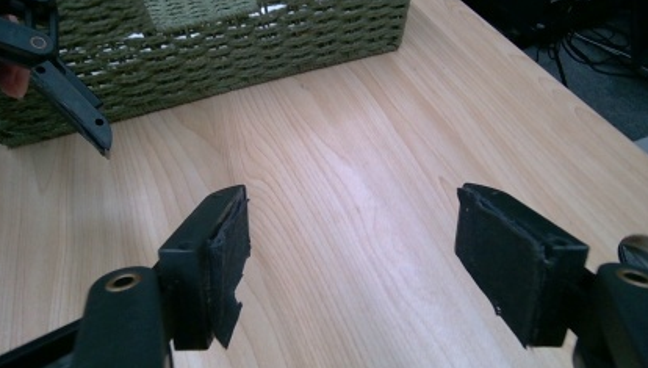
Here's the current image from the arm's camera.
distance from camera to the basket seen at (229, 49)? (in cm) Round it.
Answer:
Roughly 29 centimeters.
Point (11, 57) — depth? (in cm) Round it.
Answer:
Roughly 14 centimeters.
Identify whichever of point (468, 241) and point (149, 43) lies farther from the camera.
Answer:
Point (149, 43).
